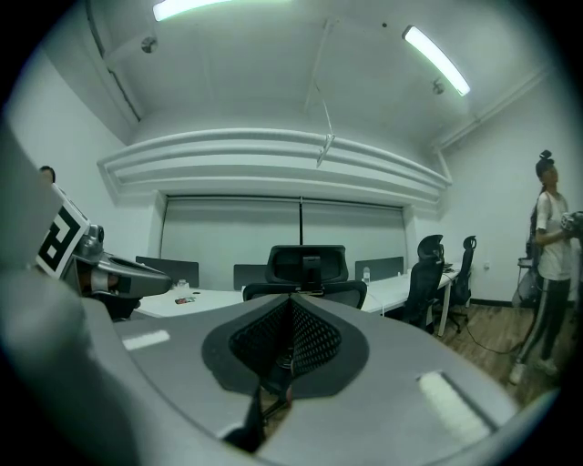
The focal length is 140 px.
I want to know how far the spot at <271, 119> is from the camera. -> 1.49 meters
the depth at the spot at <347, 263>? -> 1.59 meters
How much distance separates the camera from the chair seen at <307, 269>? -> 0.43 meters
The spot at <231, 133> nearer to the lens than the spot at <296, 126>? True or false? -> true
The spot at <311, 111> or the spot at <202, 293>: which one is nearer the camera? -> the spot at <202, 293>
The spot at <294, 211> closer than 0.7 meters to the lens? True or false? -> false
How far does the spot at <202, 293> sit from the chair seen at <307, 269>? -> 1.01 meters
